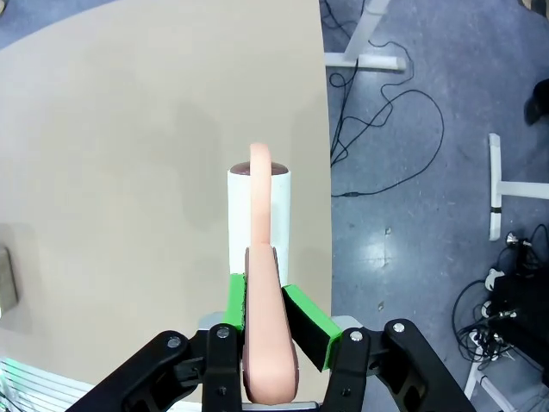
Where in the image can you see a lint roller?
[258,219]

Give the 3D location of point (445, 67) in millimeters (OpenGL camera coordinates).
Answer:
(763, 624, -1163)

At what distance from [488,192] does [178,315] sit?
1381mm

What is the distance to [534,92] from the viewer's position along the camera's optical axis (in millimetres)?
1107

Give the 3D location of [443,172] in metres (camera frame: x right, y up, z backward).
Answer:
(0.719, 0.144, -1.196)

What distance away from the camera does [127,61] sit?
1.179 ft

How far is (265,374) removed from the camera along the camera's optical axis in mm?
90

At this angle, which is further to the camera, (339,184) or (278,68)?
(339,184)

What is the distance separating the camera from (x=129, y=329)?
38.7 cm

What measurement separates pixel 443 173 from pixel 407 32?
65.1 cm

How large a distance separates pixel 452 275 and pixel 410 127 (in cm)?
68.0

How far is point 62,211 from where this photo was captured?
37.8 cm

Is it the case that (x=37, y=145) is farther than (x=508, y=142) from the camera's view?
No

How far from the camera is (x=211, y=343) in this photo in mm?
96

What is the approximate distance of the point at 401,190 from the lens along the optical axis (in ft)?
3.966

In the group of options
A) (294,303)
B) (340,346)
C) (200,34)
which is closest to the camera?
(340,346)

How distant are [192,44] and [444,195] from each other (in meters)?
1.196

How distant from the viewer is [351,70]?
3.884 ft
